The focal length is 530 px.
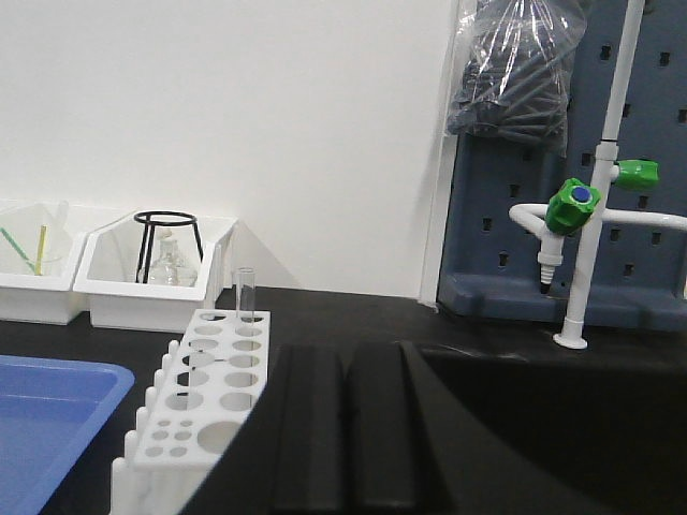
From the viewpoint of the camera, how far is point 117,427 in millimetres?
476

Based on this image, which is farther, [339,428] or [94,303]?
[94,303]

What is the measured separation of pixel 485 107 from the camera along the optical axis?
75.5 cm

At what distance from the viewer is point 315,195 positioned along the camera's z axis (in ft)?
2.88

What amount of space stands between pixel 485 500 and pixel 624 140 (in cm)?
90.9

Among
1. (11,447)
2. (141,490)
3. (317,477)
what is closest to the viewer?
(317,477)

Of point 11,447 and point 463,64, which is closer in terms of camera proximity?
point 11,447

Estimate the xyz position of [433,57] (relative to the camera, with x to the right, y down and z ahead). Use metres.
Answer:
(0.138, -0.290, 0.834)

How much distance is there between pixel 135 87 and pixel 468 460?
867 millimetres

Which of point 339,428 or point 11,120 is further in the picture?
point 11,120

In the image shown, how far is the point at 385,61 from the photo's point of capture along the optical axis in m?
0.83

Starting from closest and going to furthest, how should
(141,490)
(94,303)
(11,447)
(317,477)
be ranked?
(317,477) → (141,490) → (11,447) → (94,303)

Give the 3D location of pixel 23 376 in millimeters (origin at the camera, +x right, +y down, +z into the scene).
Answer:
(-302, 126, 503)

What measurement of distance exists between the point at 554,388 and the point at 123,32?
2.633 feet

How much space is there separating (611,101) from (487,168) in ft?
0.66

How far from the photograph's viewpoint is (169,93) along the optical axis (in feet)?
2.72

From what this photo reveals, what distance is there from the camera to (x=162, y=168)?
0.85 m

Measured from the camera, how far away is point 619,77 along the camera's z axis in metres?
0.69

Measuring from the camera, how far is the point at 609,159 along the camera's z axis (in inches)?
27.82

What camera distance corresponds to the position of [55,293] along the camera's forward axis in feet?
2.15

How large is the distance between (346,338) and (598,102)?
21.01 inches

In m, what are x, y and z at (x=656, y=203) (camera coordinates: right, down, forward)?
(0.505, -0.064, 0.869)

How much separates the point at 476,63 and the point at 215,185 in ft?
1.45
